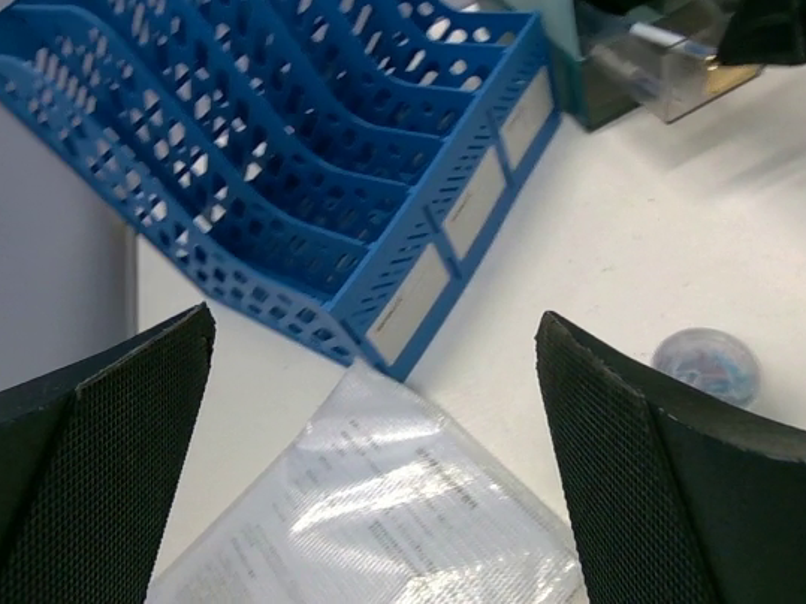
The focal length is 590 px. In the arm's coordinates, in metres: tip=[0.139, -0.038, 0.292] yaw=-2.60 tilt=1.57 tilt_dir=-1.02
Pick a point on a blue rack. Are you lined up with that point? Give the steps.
Blue rack: pixel (352, 208)
Going straight down, the gripper lands at: (547, 554)
Gap right in the picture ≈ -0.116 m
Gap up in the picture ≈ 0.260 m
Picture right, in the arm's axes = (cos(yaw), sin(yaw)) = (cos(-2.60), sin(-2.60)) = (-0.857, -0.516)
Picture up, in the arm's axes = (-sin(yaw), cos(yaw)) = (0.516, -0.857)
Move = gap right × picture right + gap up × picture up = -0.116 × (-0.857, -0.516) + 0.260 × (0.516, -0.857) = (0.234, -0.163) m
Goal = tip + move = (0.139, -0.038) + (0.234, -0.163) = (0.373, -0.201) m
Distance to move = √(0.234² + (-0.163)²) = 0.285 m
Lined up (within 0.02 m)? 0.285 ≥ 0.02, so no
